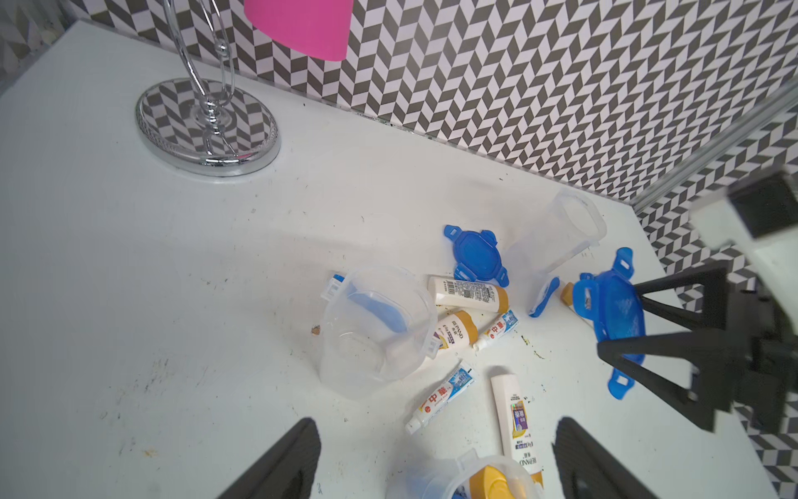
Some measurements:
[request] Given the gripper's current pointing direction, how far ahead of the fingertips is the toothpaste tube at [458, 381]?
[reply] 0.180 m
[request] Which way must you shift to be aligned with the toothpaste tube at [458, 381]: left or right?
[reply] right
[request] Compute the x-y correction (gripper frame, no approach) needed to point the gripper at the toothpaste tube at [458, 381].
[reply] right 0.042 m / down 0.179 m
